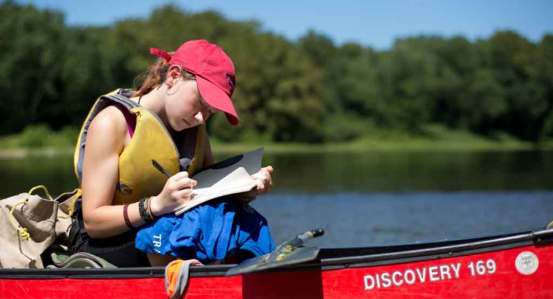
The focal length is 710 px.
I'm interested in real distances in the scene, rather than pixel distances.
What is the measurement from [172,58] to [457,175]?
21.9 m

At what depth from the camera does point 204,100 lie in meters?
3.43

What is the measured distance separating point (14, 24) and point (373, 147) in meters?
26.9

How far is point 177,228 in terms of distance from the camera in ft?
11.2

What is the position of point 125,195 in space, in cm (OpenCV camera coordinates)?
(-77, 23, 361)

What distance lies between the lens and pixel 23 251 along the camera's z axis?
3871mm

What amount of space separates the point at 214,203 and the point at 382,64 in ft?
193

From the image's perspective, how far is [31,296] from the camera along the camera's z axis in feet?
12.3

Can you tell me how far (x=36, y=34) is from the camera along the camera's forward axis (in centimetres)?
4297

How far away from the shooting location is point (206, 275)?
350 cm

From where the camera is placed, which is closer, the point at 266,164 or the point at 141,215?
the point at 141,215

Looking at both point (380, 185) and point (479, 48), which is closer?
point (380, 185)

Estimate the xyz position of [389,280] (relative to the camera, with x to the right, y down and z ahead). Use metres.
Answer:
(0.55, 0.64, 3.43)

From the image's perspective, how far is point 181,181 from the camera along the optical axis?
3.35 metres

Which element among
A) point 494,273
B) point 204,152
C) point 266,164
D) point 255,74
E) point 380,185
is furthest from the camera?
point 255,74

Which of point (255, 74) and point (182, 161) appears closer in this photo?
point (182, 161)

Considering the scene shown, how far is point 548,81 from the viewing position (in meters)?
59.0

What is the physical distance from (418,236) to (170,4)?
61.8m

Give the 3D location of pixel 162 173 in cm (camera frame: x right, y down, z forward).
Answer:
(-59, 12, 364)

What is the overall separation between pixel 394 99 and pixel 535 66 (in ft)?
43.8

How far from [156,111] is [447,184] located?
18.2 meters

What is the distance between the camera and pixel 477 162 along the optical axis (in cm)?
3256

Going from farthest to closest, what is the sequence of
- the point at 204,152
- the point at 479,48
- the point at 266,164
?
the point at 479,48
the point at 266,164
the point at 204,152
